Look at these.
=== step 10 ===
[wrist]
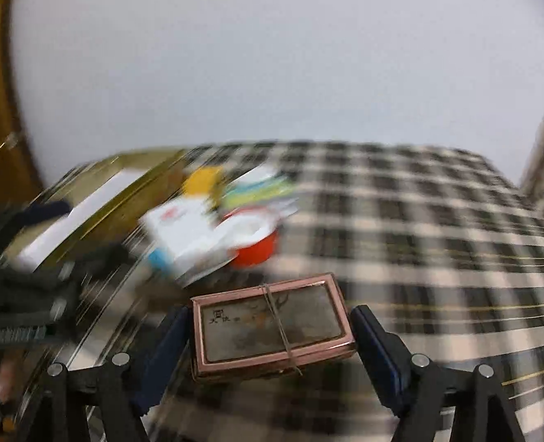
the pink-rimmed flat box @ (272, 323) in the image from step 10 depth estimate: 9.7 cm
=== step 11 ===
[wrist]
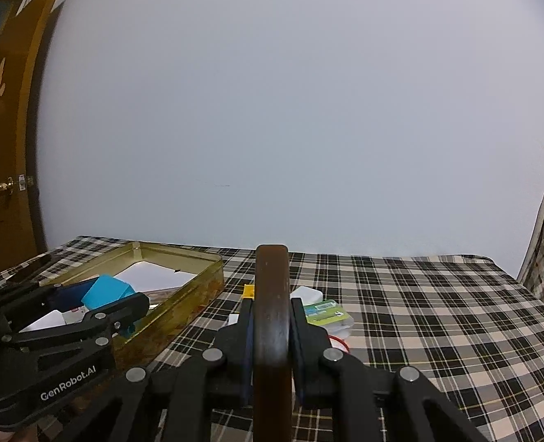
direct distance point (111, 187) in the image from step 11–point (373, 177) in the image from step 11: 63.3 cm
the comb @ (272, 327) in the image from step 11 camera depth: 9.3 cm
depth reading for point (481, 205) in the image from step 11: 42.2 cm
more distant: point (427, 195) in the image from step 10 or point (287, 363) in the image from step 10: point (427, 195) in the image from step 10
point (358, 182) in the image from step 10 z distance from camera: 32.4 cm
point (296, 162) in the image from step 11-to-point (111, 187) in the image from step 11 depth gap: 9.0 cm
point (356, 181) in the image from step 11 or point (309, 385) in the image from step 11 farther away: point (356, 181) in the image from step 11
